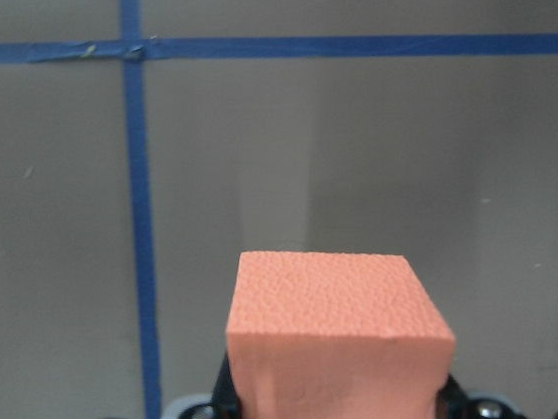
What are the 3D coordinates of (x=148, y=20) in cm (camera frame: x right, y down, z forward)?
(-6.2, -9.0, 22.0)

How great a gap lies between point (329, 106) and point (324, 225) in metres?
0.06

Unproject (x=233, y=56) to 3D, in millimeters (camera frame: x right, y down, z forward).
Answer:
(-22, -74, 221)

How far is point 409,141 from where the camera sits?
226 millimetres

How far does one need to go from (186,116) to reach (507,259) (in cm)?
17.7

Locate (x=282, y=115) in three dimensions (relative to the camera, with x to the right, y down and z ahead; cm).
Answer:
(0.2, -4.6, 22.5)

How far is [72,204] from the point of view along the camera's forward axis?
0.23 m

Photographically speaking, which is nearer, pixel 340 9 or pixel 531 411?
pixel 340 9

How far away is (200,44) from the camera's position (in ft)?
0.72

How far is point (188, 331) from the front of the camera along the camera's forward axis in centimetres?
24.2

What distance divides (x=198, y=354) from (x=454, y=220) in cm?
14.9

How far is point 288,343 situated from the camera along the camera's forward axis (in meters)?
0.12

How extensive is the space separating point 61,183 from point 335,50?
0.15 metres

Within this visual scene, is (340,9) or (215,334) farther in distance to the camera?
(215,334)

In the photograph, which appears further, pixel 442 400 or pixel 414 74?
pixel 414 74

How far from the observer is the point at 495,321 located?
0.786 ft

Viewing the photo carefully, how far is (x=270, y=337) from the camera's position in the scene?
4.58 inches

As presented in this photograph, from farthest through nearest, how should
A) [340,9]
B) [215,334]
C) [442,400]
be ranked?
[215,334], [340,9], [442,400]

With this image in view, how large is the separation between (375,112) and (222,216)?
91 millimetres

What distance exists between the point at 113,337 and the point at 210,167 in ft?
0.34

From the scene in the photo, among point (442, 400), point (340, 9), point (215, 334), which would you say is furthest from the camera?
point (215, 334)

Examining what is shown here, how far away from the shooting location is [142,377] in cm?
24.6

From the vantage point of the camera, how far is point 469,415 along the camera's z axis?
0.350 ft
